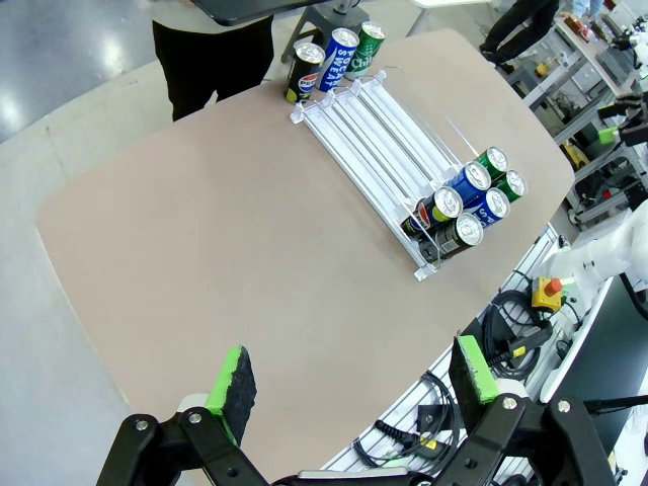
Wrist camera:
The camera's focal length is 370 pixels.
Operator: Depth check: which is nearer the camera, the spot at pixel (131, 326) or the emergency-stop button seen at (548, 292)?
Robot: The spot at pixel (131, 326) is nearer.
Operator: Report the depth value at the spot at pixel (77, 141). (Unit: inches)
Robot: Maybe 54.0 inches.
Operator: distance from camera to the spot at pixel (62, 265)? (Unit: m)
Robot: Depth: 0.456 metres.
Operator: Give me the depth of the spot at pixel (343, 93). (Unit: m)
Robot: That's 0.688 metres.
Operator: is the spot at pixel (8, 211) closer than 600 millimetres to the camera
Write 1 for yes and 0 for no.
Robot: 0
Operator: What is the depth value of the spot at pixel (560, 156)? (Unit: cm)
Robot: 89.9 centimetres from the camera.
